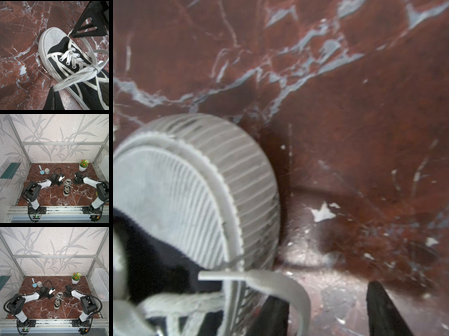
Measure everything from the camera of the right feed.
> Please determine whether the spot at pixel (236, 74) is closer to the camera than the spot at pixel (183, 146).
No.
> what depth is the spot at pixel (342, 162) at
(in mm) A rough figure will do. Tell me briefly.
Roughly 103 millimetres from the viewpoint.
> Give me the depth of the toe cap at (179, 198). (in mm) A rough figure will do. Tell me briefly.
Roughly 94 millimetres from the viewpoint.
> Which lies at the greater depth: the spot at pixel (439, 224) or the spot at pixel (350, 280)? Answer in a sentence.
I think the spot at pixel (350, 280).
> From this vantage point, how far off is the spot at pixel (390, 168) in mm? A rough figure will do. Tell me briefly.
Maybe 93 millimetres.
> In three-dimensional space, how far apart are the spot at pixel (350, 280) and the spot at pixel (390, 168) in mm? A rough figure will do. Tell me briefly.
58 millimetres
> How far do you reckon the toe cap at (179, 198) is from the spot at pixel (183, 146) in mm? A rough figure will do. Answer in a sentence.
They're about 18 millimetres apart.
> How far is the spot at pixel (249, 195) from me, looking through this camera in mm? A rough figure will do. Tell me briefly.
Maybe 94 millimetres.
